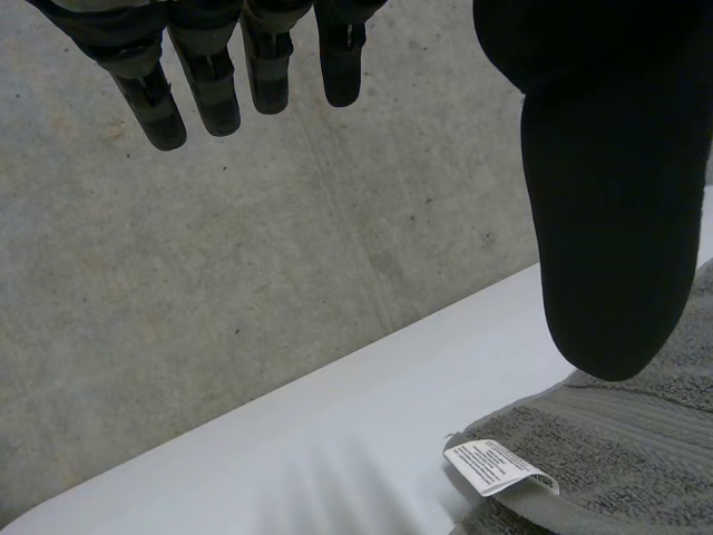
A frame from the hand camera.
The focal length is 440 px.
[request] What's the depth to the towel at pixel (602, 457)?
A) 21.5 centimetres B) 10.8 centimetres
[reply] A
[request] In this picture, how far from the camera is point (256, 419)?
A) 54.4 centimetres B) 30.3 centimetres
[reply] A
[request] How much is the distance from point (458, 105) to the towel at pixel (602, 457)?
A) 32.8 centimetres B) 17.7 centimetres C) 60.8 centimetres
[reply] C
[request] From this vantage point, how far off is point (67, 47)?
A) 55.7 centimetres B) 90.5 centimetres
[reply] A
[request] distance camera point (308, 368)
A) 170.0 centimetres B) 105.0 centimetres C) 64.8 centimetres
[reply] C
